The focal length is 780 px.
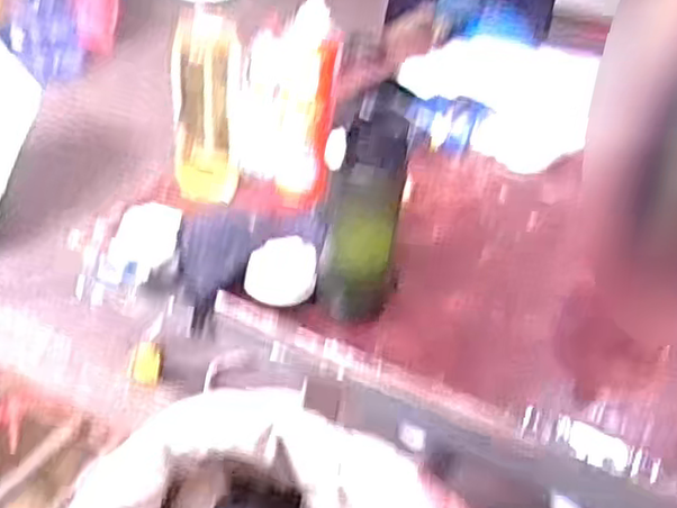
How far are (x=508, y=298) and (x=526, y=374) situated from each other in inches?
4.26

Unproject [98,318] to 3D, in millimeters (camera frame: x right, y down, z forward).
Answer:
(-275, 74, 891)

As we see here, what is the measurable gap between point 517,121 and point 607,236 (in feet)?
0.914

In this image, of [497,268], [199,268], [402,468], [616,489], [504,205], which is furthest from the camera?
[504,205]

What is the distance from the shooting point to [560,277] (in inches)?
33.93

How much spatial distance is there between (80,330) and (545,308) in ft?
1.736

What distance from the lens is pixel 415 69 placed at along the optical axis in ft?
4.024

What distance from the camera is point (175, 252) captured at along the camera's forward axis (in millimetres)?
801

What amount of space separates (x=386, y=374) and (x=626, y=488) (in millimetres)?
238

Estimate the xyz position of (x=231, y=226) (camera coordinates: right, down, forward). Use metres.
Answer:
(-0.110, -0.028, 0.801)

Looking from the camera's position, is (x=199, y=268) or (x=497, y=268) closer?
(x=199, y=268)

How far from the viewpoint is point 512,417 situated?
69.2cm

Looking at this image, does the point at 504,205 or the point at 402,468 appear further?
the point at 504,205

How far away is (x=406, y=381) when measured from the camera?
0.720m

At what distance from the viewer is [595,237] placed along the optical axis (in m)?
0.932

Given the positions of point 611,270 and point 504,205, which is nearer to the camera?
point 611,270

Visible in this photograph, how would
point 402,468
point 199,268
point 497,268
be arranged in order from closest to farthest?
1. point 402,468
2. point 199,268
3. point 497,268

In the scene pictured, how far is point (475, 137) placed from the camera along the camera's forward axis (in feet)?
3.606

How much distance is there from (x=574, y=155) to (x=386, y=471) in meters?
0.617

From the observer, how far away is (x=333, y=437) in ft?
2.184

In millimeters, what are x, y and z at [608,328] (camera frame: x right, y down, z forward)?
(279, 77, 804)

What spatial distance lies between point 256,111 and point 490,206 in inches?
12.39

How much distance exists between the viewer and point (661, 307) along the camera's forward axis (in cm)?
83.1
